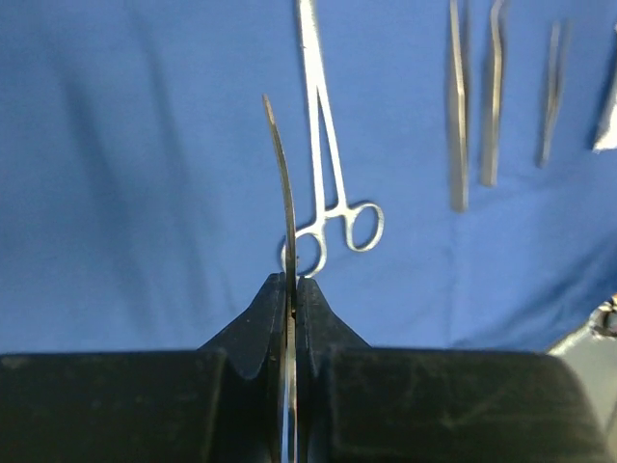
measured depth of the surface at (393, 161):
24 centimeters.
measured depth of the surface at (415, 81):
23 centimeters.
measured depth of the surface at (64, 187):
15 centimeters.
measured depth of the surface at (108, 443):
3 centimeters.
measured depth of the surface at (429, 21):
22 centimeters.
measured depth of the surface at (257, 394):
5 centimeters.
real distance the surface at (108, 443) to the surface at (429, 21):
24 centimeters.
